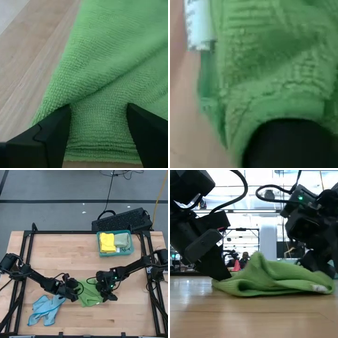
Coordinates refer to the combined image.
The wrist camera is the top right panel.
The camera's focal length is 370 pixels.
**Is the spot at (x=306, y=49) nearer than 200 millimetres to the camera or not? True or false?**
true

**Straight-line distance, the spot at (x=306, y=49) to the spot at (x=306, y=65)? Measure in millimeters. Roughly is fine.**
about 4 millimetres

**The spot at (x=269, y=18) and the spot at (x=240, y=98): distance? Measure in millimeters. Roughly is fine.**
about 21 millimetres

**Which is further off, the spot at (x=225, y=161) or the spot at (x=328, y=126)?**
the spot at (x=225, y=161)

